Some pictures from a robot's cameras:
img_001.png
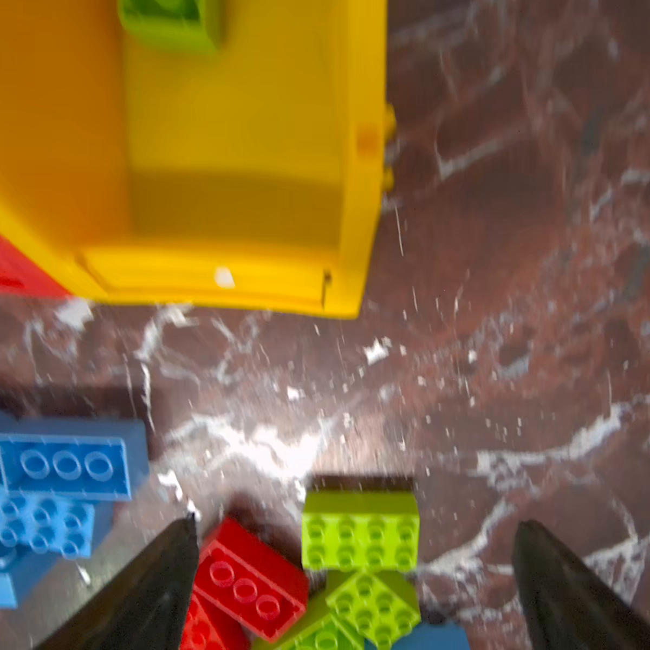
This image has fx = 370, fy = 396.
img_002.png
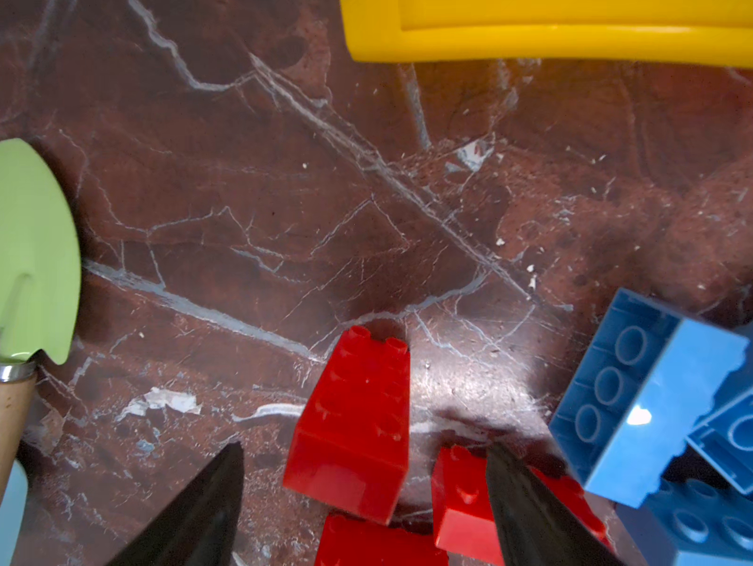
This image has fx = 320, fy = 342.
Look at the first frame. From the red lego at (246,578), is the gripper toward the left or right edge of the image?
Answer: right
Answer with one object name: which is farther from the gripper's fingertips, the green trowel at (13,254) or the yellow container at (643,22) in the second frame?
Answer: the green trowel
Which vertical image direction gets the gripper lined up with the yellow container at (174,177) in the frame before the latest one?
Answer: up
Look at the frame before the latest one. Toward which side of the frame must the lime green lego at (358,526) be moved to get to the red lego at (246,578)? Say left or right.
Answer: left
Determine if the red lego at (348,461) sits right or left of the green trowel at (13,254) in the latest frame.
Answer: right
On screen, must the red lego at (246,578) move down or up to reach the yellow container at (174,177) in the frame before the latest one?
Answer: up
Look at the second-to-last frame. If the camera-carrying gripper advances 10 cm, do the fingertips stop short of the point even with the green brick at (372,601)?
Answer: no
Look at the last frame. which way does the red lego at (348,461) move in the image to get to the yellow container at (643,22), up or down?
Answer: up
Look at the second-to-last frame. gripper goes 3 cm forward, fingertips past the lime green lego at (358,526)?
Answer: no
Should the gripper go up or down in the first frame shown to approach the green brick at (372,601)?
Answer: down
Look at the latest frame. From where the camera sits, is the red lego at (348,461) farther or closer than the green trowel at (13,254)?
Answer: closer
